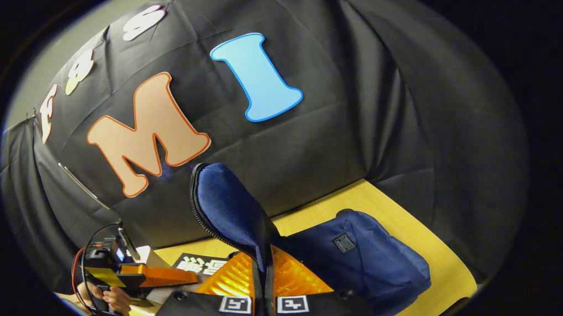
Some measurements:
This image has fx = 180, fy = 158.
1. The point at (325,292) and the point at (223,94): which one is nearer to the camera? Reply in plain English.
It's the point at (325,292).
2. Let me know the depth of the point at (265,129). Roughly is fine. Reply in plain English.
Looks like 45 cm.
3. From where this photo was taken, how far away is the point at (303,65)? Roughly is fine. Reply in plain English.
Close to 41 cm.
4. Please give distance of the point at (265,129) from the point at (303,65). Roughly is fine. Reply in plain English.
My estimate is 23 cm.
